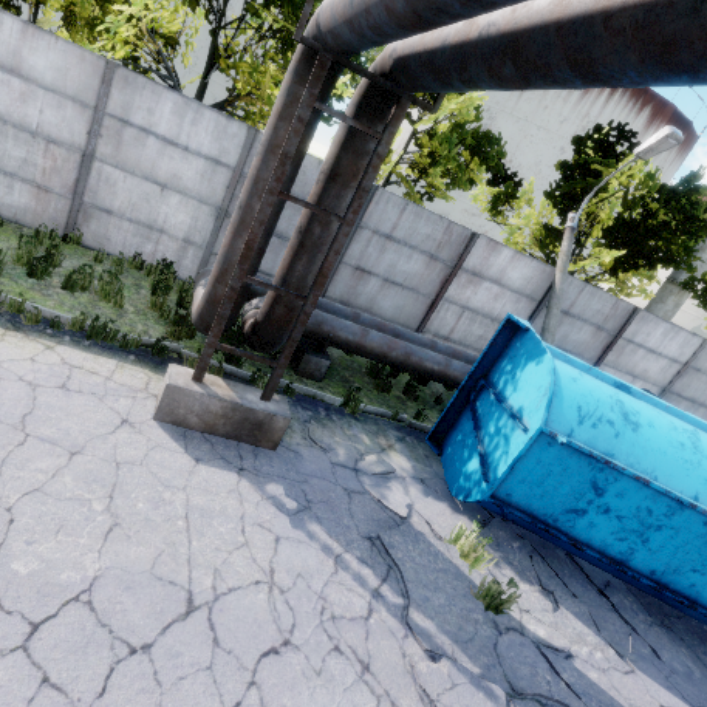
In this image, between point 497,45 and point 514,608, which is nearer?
point 497,45

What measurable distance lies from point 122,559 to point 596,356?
47.3 feet

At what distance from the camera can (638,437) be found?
7.03 m

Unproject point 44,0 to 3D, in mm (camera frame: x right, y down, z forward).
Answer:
(-7324, -8347, 10815)

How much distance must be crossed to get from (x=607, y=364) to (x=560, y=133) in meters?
75.0

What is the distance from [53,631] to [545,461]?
19.7 feet

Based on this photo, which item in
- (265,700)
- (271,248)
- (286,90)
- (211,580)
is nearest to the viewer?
(265,700)

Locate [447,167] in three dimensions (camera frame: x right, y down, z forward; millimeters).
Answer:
(3157, -6434, 17497)

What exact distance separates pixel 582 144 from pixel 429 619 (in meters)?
17.7

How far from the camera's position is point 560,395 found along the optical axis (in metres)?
7.04

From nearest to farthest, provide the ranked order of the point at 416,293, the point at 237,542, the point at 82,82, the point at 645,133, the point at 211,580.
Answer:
the point at 211,580 < the point at 237,542 < the point at 82,82 < the point at 416,293 < the point at 645,133

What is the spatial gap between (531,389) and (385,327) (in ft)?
13.3

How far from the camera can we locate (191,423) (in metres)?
6.44

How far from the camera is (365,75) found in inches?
210

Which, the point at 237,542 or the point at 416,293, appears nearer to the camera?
the point at 237,542

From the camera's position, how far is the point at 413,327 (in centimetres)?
1329

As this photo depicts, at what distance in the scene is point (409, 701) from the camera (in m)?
4.62

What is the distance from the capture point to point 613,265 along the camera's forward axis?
1972cm

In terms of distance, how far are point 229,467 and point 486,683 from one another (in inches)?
141

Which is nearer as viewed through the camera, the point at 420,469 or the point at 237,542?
the point at 237,542

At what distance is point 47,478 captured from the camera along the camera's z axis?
15.4ft

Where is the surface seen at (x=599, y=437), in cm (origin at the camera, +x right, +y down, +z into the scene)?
(317, 109, 693)

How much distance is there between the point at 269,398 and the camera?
687 cm
